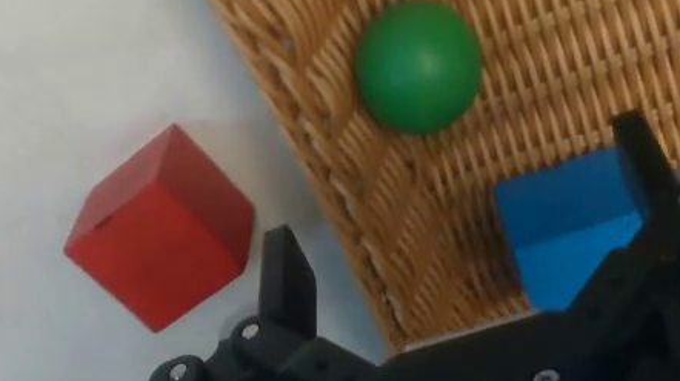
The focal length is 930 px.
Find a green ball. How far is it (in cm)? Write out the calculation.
Pixel: (419, 65)
Edges: (356, 66), (482, 66)
Size in the image = 482 - 356 = 126 px
True size ≈ 4.3 cm
Depth = focal length * true size / size in the image = 930 * 4.3 / 126 = 31.7 cm
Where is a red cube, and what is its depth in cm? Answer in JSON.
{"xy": [160, 229], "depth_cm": 33.9}
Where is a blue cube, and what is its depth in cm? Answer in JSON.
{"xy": [568, 226], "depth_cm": 32.7}
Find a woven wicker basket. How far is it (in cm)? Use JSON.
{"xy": [316, 151], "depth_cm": 31.4}
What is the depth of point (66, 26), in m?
0.349
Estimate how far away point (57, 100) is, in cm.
36.6
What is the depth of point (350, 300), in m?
0.418
